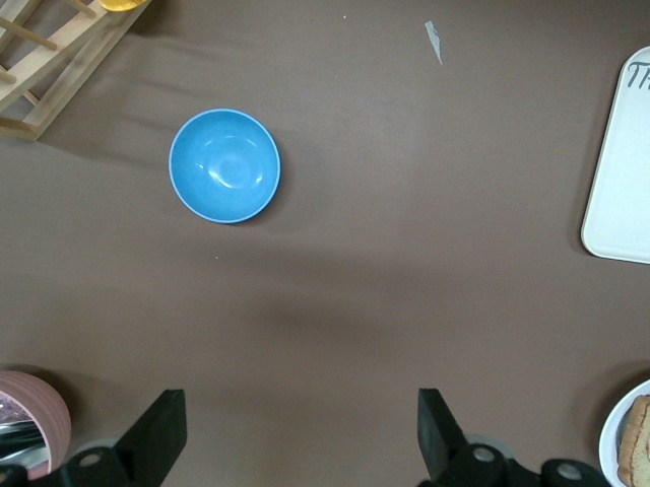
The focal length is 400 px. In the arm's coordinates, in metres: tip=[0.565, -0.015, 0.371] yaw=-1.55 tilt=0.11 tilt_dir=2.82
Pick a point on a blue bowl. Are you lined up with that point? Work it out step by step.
Blue bowl: pixel (224, 157)
Where the gripper would land: (331, 240)
Offset right in the picture ≈ -0.135 m
Offset up in the picture ≈ 0.111 m
Picture right, in the arm's axes = (cos(yaw), sin(yaw)) = (cos(-1.55), sin(-1.55)) = (0.021, -1.000)
Picture up, in the arm's axes = (-sin(yaw), cos(yaw)) = (1.000, 0.021)
Move = offset right × picture right + offset up × picture up = -0.135 × (0.021, -1.000) + 0.111 × (1.000, 0.021) = (0.108, 0.137) m
Target = tip + move = (0.565, -0.015) + (0.108, 0.137) = (0.673, 0.122) m
Distance to move = √(0.108² + 0.137²) = 0.174 m
Lined up (within 0.02 m)? 0.174 ≥ 0.02, so no
